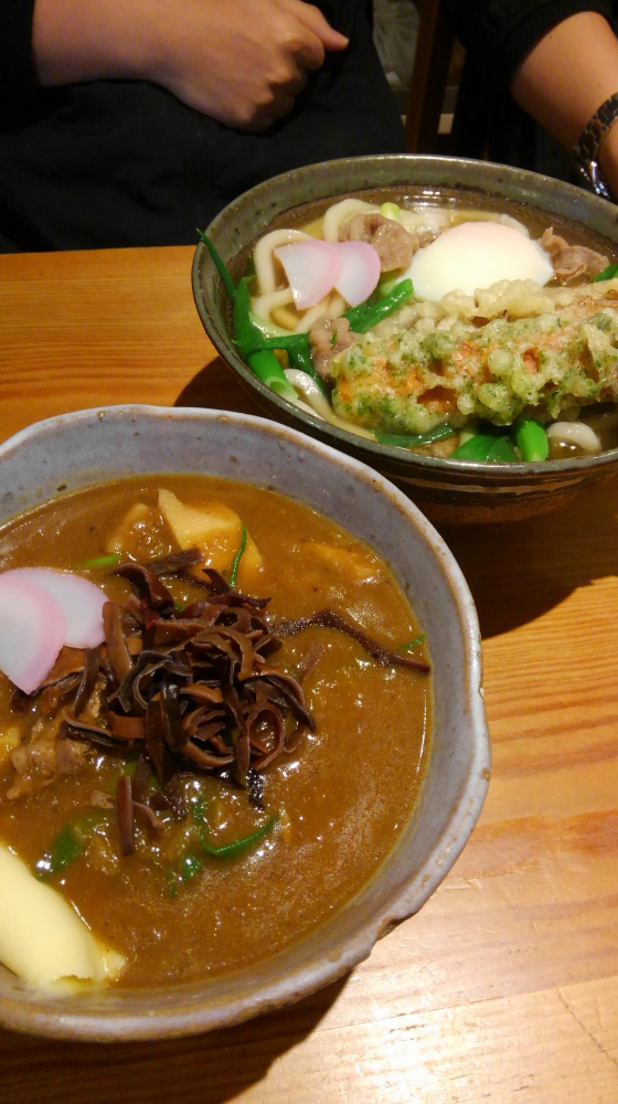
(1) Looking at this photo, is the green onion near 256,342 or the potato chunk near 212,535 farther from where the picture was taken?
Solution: green onion
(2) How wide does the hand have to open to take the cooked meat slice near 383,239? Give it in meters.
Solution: 0.022
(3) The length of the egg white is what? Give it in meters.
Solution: 0.061
